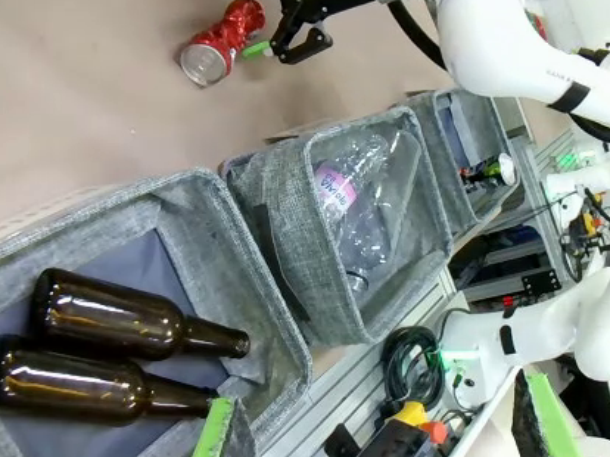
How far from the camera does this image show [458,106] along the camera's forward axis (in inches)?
39.56

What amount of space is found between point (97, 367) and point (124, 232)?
12.6 cm

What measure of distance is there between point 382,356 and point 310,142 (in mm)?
536

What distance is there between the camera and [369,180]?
0.718 m

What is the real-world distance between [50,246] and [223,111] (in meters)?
0.265

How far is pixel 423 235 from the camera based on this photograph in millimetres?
742

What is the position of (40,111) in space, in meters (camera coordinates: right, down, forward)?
(-0.231, -0.103, 0.421)

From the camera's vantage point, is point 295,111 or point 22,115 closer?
point 22,115

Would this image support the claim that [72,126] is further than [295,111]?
No

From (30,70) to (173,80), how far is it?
0.527 ft

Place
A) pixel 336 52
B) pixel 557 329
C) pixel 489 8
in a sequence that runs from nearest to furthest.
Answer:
pixel 489 8
pixel 336 52
pixel 557 329

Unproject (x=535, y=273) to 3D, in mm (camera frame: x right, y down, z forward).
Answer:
(990, 187, 2147)

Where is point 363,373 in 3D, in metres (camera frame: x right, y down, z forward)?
(0.095, 0.241, 0.862)

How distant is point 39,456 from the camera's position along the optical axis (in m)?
0.346

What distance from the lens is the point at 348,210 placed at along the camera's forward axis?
674 millimetres

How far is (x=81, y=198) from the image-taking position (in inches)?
16.44

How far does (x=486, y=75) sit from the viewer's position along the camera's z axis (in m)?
0.488

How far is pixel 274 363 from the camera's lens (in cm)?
49.2

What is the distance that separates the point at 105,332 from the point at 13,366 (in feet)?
0.247

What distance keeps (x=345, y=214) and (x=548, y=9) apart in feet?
9.740

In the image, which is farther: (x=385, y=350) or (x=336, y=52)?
(x=385, y=350)

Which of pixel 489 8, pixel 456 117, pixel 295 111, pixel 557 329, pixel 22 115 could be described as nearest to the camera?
pixel 22 115

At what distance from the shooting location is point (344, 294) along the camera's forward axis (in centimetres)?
50.2
